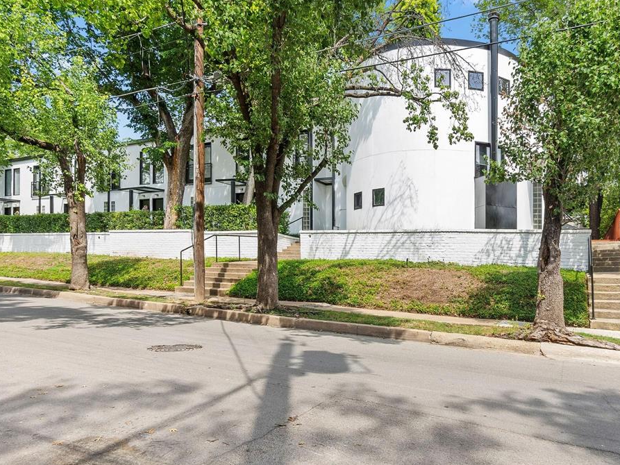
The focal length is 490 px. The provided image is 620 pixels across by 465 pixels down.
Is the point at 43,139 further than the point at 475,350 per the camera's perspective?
Yes

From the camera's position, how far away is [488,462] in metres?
3.75

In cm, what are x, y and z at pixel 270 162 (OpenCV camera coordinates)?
(-94, -168, 1180)

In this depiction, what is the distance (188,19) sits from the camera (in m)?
11.9

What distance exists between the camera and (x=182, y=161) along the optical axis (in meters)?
24.7

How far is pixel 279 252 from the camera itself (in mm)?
19838

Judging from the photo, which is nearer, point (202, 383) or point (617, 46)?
point (202, 383)

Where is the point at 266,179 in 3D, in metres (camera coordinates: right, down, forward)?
(-1.04, -1.28, 11.96)

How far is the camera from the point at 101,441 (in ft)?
13.4

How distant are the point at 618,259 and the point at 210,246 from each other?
1433 centimetres

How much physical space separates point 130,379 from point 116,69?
21.9m

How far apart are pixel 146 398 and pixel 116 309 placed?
904 centimetres

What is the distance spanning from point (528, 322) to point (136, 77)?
2139cm

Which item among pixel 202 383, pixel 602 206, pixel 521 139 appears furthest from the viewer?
pixel 602 206

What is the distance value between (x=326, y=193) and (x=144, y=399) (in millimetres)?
20916

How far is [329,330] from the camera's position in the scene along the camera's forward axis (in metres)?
10.6

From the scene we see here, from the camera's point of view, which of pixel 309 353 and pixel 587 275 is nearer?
pixel 309 353

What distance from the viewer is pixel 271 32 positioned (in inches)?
389

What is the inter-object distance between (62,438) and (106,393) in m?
1.20

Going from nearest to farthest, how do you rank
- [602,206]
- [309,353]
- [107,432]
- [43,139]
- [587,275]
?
[107,432] → [309,353] → [587,275] → [43,139] → [602,206]

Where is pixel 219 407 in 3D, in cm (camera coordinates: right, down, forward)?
(-89, 173, 491)

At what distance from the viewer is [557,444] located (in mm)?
4150

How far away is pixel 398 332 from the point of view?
9.74 m
